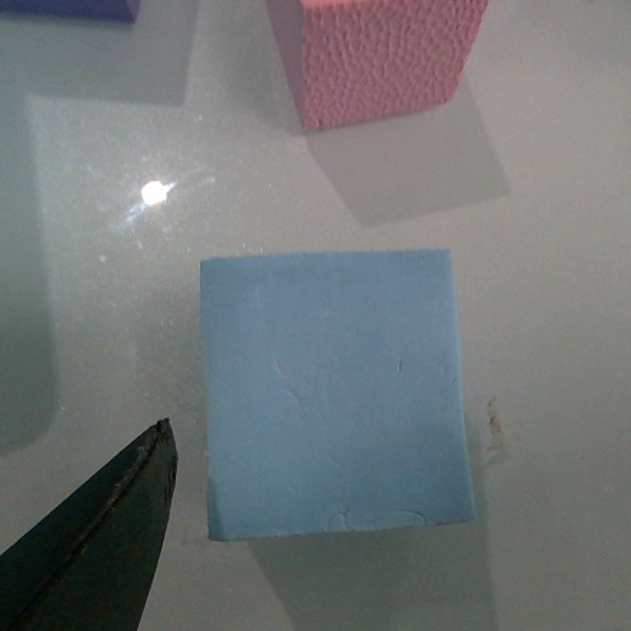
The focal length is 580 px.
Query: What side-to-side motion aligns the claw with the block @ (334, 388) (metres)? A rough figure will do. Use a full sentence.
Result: Taken left-right from the claw, the block @ (334, 388) is located 0.01 m to the left.
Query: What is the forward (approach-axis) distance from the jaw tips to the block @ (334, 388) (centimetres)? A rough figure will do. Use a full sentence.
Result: The remaining forward travel before the fingers are even with the block @ (334, 388) is 2 cm.
